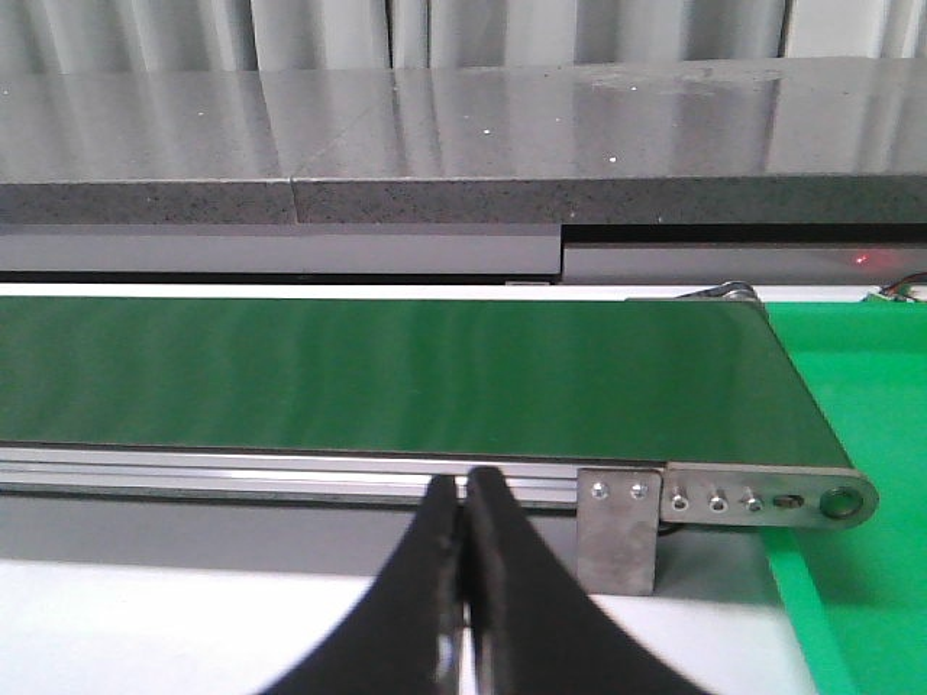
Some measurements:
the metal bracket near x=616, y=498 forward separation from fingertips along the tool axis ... 15.7 centimetres
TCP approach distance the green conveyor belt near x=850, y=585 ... 16.2 centimetres
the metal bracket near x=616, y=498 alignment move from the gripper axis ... 6.1 centimetres right, then 9.9 centimetres down
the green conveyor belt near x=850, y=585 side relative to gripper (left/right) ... Right
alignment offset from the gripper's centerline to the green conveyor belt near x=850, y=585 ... 16.9 centimetres right, then 14.7 centimetres down
